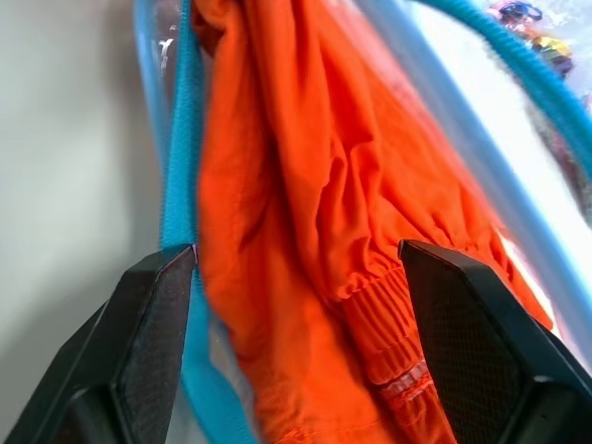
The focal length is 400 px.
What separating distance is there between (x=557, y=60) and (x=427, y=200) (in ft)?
1.832

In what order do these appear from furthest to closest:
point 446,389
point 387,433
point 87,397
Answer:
point 387,433
point 446,389
point 87,397

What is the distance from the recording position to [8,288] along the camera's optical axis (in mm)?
86

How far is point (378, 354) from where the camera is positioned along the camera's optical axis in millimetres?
110

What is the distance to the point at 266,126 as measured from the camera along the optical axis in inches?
4.37

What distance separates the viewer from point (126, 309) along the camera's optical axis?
0.217ft

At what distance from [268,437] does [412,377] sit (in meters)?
0.041

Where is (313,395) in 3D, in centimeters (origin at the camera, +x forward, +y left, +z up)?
(10.1, -0.4, -4.5)

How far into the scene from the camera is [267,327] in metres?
0.102

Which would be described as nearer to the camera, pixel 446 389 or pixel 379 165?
pixel 446 389

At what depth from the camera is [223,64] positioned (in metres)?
0.106

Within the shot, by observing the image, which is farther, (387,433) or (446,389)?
(387,433)

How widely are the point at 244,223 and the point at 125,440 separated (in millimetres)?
59

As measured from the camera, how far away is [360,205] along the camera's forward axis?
0.118m

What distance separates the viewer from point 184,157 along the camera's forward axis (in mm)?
106

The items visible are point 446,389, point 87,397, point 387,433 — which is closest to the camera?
point 87,397

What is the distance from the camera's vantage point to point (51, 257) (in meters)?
0.093

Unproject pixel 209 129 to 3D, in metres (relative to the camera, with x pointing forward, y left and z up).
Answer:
(0.106, 0.023, 0.025)

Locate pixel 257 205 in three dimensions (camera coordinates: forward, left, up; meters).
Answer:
(0.109, 0.011, 0.004)

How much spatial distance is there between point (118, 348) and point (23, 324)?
40 mm

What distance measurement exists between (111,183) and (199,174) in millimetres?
25
